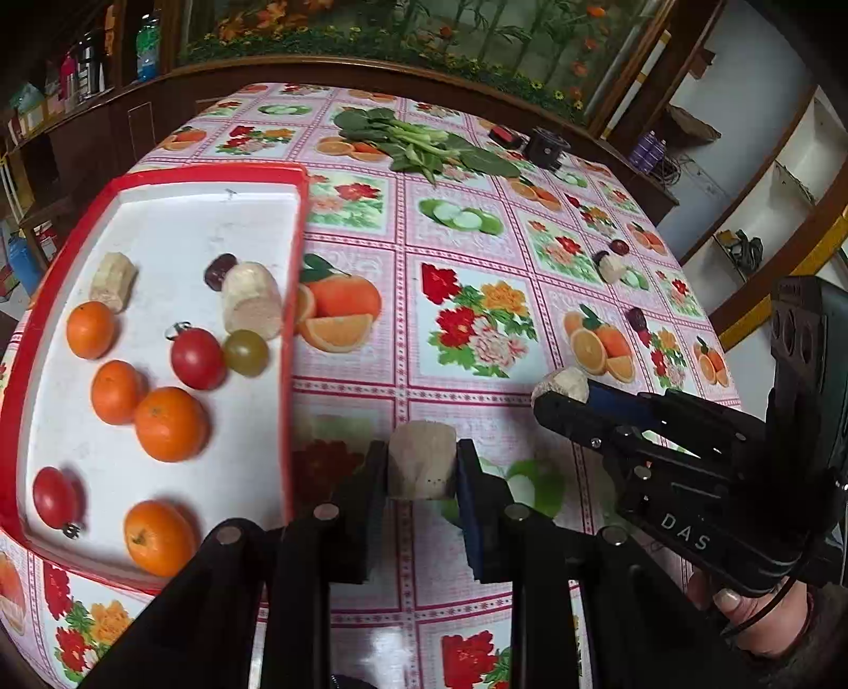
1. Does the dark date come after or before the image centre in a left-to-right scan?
Before.
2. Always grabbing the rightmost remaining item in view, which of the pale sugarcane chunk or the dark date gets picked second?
The dark date.
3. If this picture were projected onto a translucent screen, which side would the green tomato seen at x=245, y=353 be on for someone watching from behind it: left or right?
Right.
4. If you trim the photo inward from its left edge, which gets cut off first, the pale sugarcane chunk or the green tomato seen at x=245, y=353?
The green tomato.
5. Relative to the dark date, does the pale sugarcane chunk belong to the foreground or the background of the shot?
The foreground.
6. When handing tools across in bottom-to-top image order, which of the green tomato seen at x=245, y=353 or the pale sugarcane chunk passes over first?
The pale sugarcane chunk.
